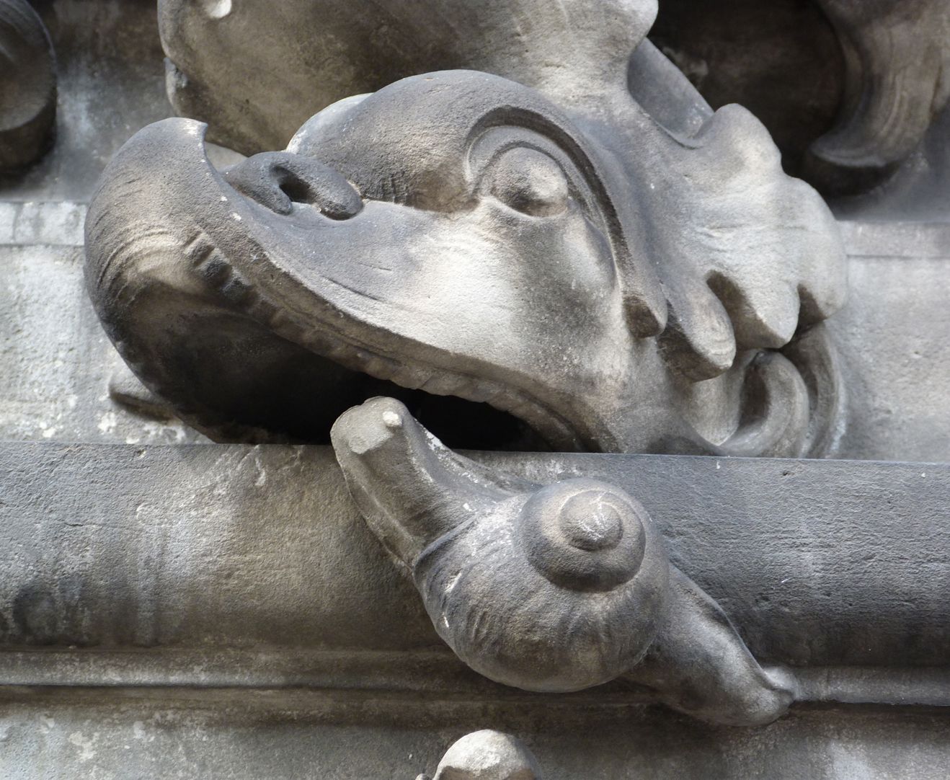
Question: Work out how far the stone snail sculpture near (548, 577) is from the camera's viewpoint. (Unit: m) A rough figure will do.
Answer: 1.15 m

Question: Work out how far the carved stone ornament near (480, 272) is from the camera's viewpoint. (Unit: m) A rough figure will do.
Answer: 1.27 m

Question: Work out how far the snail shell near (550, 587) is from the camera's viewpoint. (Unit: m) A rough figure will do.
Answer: 1.15 m

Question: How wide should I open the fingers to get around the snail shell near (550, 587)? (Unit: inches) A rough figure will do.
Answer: 6 in

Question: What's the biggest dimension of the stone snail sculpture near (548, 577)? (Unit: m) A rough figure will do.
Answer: 0.31 m

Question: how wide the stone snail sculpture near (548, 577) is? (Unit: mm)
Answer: 133 mm

